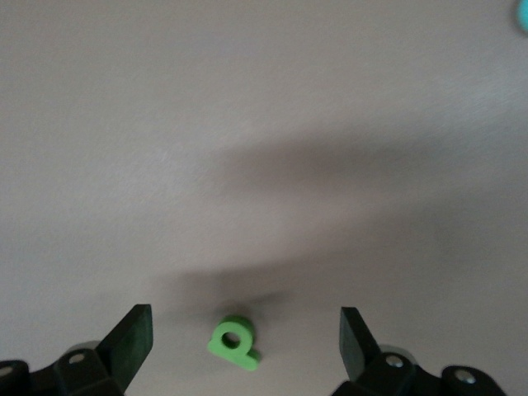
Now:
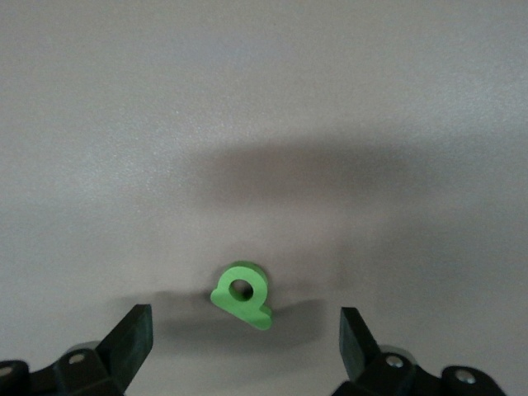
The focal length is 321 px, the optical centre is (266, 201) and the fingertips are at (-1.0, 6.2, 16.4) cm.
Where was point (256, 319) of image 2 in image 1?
[245, 362]
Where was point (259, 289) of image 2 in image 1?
[245, 339]
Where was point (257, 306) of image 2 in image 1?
[245, 352]
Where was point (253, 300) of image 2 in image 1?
[241, 348]
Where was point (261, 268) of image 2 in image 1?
[247, 320]
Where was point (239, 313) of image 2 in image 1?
[230, 357]
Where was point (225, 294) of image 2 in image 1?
[218, 344]
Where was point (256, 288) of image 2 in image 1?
[243, 338]
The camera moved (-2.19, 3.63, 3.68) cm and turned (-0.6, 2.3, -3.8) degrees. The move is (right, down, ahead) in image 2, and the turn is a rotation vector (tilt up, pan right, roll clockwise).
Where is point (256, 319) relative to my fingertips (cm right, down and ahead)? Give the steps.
In image 1: (245, 362)
Lens distortion: small
With the camera's turn undone = (245, 362) rotated by (0.6, -2.3, 3.8) degrees = (222, 356)
Shift in y = 356 − 319 = 37 px
Pixels from centre = 356 − 201 = 155 px
Depth = (focal length × move down − pixels from centre × move ahead) / shift = (321 × 3.63 − 155 × 3.68) / 37 = (1165.23 − 570.4) / 37 = 594.83 / 37 = 16.1 cm
Right of the camera = (x − centre x) × depth / focal length = (256 − 266) × 16.1 / 321 = -0.5 cm
Down from the camera = (y − centre y) × depth / focal length = (319 − 201) × 16.1 / 321 = 5.9 cm
Offset = (right, down, depth) − fingertips = (-0.5, 5.9, 16.1) − (-1.0, 6.2, 16.4) = (0.5, -0.3, -0.3) cm
Between the fingers? yes
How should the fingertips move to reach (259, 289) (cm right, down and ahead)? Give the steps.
In image 1: (245, 339)
Lens distortion: small
With the camera's turn undone = (245, 339) rotated by (0.6, -2.3, 3.8) degrees = (223, 333)
Shift in y = 333 − 289 = 44 px
Pixels from centre = 333 − 201 = 132 px
Depth = (focal length × move down − pixels from centre × move ahead) / shift = (321 × 3.63 − 132 × 3.68) / 44 = (1165.23 − 485.76) / 44 = 679.47 / 44 = 15.4 cm
Right of the camera = (x − centre x) × depth / focal length = (259 − 266) × 15.4 / 321 = -0.3 cm
Down from the camera = (y − centre y) × depth / focal length = (289 − 201) × 15.4 / 321 = 4.2 cm
Offset = (right, down, depth) − fingertips = (-0.3, 4.2, 15.4) − (-1.0, 6.2, 16.4) = (0.7, -2.0, -1.0) cm
Between the fingers? no
